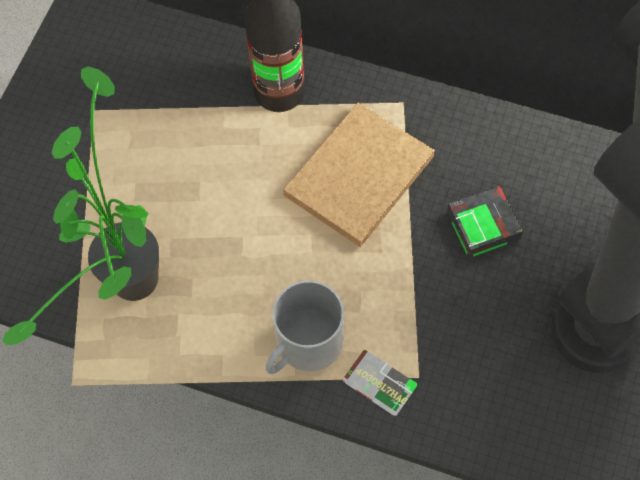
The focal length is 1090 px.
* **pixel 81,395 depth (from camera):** 2.11 m.
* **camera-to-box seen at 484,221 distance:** 1.52 m.
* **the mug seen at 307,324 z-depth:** 1.48 m.
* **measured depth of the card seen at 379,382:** 1.45 m.
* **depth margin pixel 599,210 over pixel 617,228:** 0.45 m.
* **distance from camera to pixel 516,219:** 1.52 m.
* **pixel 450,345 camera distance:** 1.47 m.
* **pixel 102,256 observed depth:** 1.44 m.
